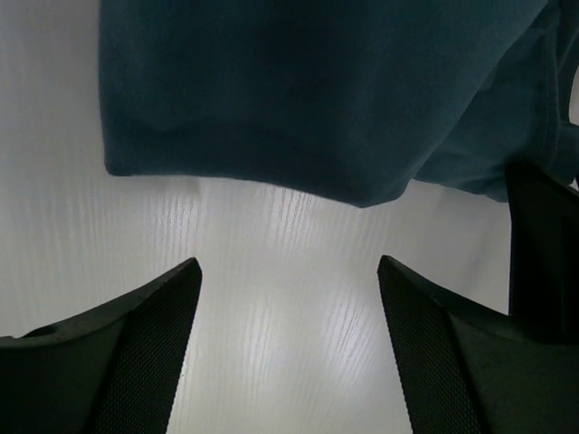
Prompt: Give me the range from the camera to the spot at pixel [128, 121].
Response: ~126mm

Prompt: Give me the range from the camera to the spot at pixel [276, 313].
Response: ~224mm

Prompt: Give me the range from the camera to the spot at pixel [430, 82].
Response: ~127mm

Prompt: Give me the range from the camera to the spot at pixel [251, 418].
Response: ~283mm

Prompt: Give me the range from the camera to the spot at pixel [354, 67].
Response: ~121mm

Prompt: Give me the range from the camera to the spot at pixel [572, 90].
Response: ~189mm

